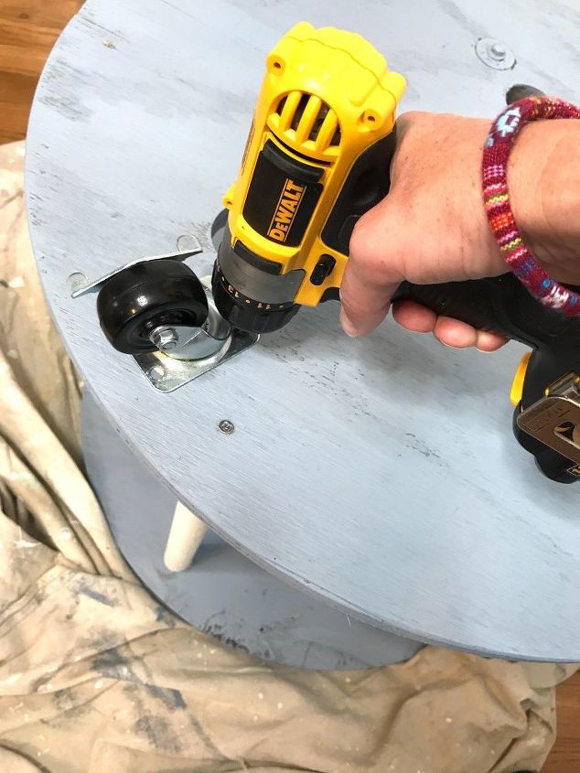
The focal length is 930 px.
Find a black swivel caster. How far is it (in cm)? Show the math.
Position in the image: (149, 304)
Edges: (101, 324), (200, 283)
Apparent span = √((200 − 101)² + (324 − 283)²) = 107 px
Actual span ≈ 5.5 cm
Distance = focal length × actual span / apparent span = 930 × 5.5 / 107 = 47.8 cm
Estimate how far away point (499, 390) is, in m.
0.57
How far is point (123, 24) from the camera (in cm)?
61.4
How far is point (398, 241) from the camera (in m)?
0.44
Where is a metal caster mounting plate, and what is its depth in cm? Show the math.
Position in the image: (188, 368)
Edges: (146, 376), (259, 337)
Apparent span = √((259 − 146)² + (376 − 337)²) = 120 px
Actual span ≈ 6.8 cm
Distance = focal length × actual span / apparent span = 930 × 6.8 / 120 = 52.7 cm
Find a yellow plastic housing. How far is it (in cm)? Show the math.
Position in the image: (316, 132)
Edges: (295, 299), (341, 30)
Apparent span = √((341 − 295)² + (299 − 30)²) = 273 px
Actual span ≈ 12.2 cm
Distance = focal length × actual span / apparent span = 930 × 12.2 / 273 = 41.6 cm
